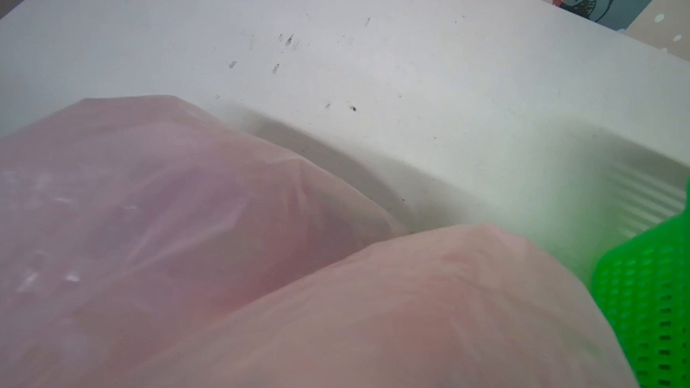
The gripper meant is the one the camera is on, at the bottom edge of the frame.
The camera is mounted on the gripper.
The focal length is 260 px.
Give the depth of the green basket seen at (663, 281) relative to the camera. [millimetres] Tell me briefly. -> Depth: 156 mm.
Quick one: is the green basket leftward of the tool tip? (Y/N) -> N
